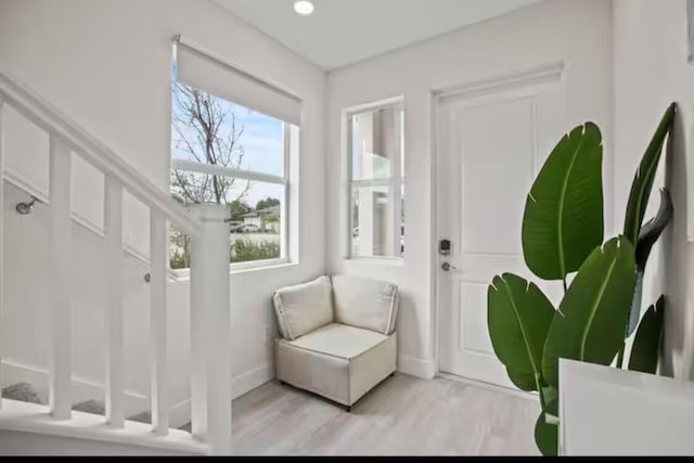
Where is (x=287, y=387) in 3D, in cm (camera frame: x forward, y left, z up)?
(254, 46, -121)

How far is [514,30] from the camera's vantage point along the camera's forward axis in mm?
2400

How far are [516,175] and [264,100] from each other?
2.05 meters

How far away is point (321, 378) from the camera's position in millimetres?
2295

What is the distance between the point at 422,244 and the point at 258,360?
1618 millimetres

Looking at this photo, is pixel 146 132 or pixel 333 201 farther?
pixel 333 201

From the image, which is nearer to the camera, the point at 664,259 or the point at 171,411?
the point at 664,259

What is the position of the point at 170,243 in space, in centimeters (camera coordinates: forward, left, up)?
(215, 115, -8)

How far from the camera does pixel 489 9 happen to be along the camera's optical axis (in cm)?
235

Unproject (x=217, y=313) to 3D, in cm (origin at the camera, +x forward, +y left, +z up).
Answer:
(116, 46, -29)

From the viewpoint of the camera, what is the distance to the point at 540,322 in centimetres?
110

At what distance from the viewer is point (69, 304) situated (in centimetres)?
91

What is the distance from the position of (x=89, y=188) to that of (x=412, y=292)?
7.57ft

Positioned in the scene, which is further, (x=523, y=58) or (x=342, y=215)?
(x=342, y=215)

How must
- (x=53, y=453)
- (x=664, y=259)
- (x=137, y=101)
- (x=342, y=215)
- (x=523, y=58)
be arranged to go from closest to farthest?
(x=53, y=453) → (x=664, y=259) → (x=137, y=101) → (x=523, y=58) → (x=342, y=215)

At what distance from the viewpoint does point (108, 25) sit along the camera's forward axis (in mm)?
1752

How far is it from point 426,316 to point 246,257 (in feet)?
5.08

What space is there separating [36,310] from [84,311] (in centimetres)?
19

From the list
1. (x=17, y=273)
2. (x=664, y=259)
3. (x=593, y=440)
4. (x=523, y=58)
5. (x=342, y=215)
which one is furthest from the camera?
(x=342, y=215)

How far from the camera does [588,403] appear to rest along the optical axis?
68 cm

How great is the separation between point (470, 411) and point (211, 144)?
2.59 m

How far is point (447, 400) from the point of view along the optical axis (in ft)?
7.73

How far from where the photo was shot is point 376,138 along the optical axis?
3.15m
